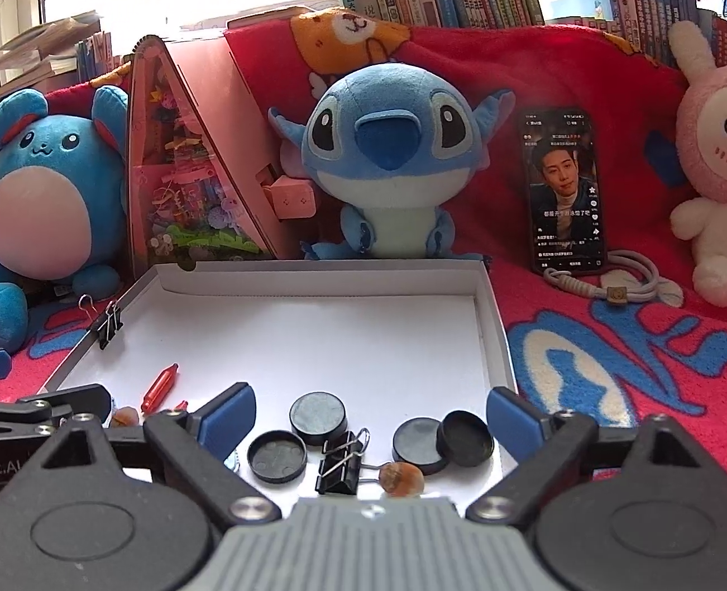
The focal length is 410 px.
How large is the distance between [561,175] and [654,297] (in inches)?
5.74

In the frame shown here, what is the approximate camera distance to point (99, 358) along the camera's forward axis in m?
0.279

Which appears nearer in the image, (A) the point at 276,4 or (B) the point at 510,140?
(B) the point at 510,140

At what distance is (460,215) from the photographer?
392mm

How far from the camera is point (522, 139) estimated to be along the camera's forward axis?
362 millimetres

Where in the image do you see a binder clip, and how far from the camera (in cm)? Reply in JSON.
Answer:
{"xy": [341, 462], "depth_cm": 19.7}

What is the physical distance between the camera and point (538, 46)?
0.331 m

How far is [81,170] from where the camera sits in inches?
12.73

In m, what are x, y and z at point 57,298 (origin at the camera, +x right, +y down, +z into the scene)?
(-0.349, 0.005, 0.382)

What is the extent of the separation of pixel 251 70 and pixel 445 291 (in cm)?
29.2

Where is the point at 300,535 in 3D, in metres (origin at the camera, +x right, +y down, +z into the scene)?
(-0.009, 0.033, 0.050)

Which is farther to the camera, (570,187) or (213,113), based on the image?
(570,187)

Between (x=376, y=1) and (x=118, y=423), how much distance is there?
1.549ft

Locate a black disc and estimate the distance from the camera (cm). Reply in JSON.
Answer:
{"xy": [319, 416], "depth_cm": 23.4}

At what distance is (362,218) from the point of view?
1.118ft

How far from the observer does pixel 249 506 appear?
2.24 inches

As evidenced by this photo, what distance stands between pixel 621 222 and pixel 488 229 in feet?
0.472

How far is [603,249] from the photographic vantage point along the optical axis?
1.151 ft

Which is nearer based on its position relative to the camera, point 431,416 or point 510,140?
point 431,416

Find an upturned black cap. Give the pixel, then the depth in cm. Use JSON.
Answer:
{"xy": [275, 456], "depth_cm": 21.7}
